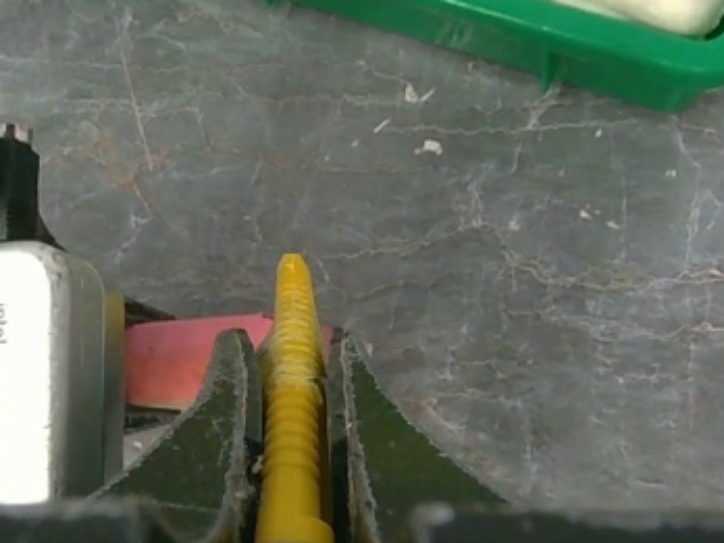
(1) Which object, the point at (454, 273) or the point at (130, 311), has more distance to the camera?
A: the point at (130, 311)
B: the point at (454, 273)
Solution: B
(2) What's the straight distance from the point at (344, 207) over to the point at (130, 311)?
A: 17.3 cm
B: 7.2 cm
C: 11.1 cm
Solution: C
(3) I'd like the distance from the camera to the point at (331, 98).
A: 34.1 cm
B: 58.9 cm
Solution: A
